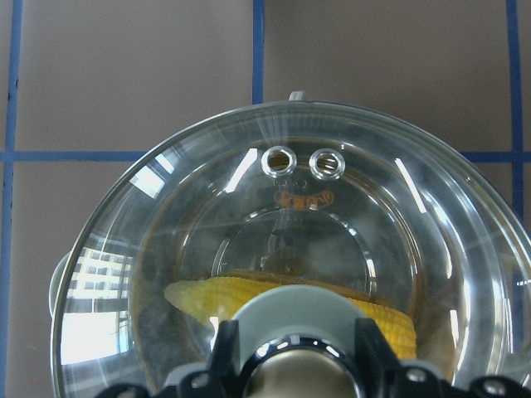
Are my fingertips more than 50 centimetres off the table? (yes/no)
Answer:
No
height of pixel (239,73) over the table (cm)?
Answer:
0.0 centimetres
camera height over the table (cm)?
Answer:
35.9 centimetres
